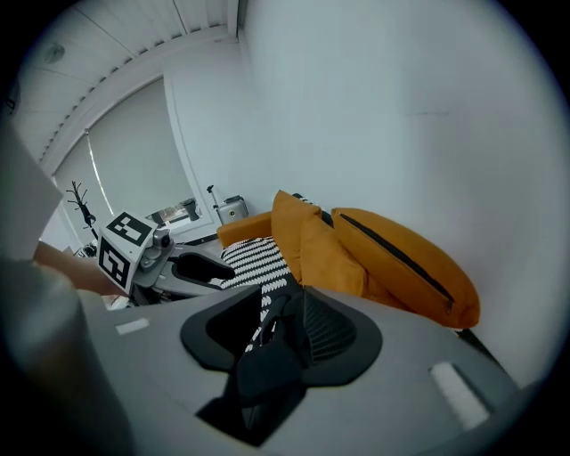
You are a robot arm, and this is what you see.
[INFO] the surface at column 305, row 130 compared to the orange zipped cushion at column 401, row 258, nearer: The orange zipped cushion at column 401, row 258.
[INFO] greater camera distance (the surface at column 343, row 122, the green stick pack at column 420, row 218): Green stick pack not found.
